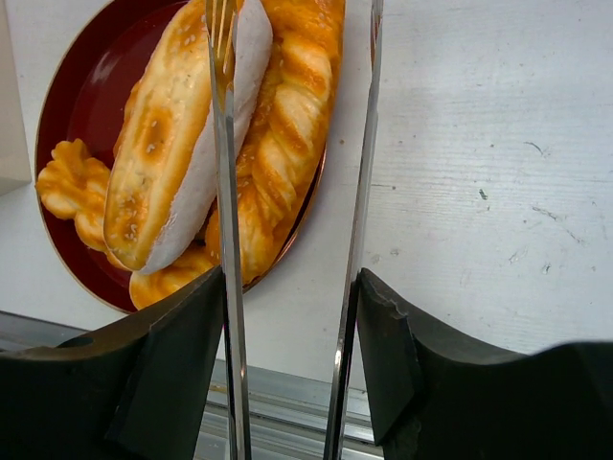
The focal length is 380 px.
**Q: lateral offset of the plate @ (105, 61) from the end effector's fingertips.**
left by 19.9 cm

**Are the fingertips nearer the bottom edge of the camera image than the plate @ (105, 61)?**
yes

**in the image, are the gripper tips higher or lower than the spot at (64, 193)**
lower

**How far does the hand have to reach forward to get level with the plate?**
around 29.1 cm

